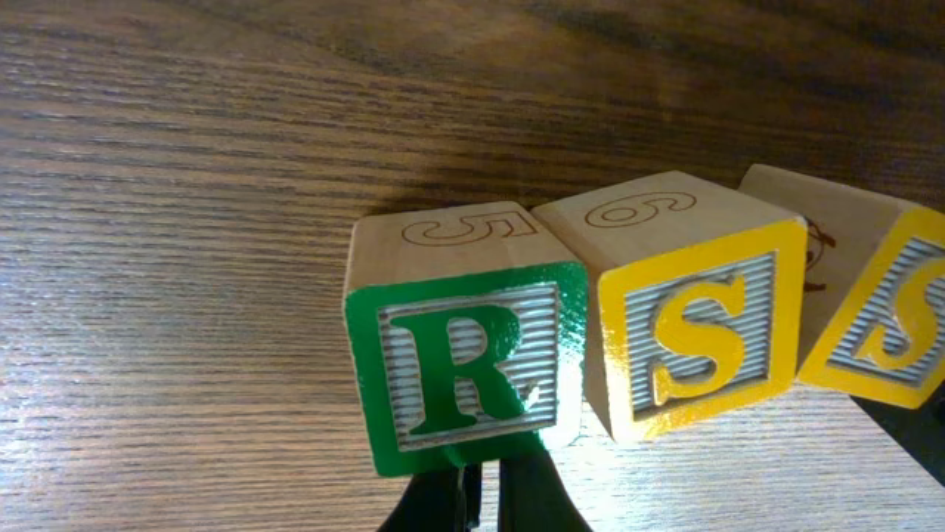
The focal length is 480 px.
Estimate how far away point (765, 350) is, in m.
0.07
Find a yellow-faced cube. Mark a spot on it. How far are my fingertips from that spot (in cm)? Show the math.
Where the fingertips would meet: pixel (469, 437), depth ~ 9.5 cm
Yellow-faced cube: pixel (687, 249), depth ~ 6.2 cm
Ahead = object depth - fingertip depth = 6.2 - 9.5 = -3.3 cm
Right of the fingertips ~ 2.9 cm
Down from the fingertips ~ -3.6 cm
Distance = sqrt(ahead**2 + right**2 + down**2) = sqrt((-3.3)**2 + 2.9**2 + (-3.6)**2) = 5.7 cm
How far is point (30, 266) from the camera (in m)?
0.08
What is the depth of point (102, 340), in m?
0.08
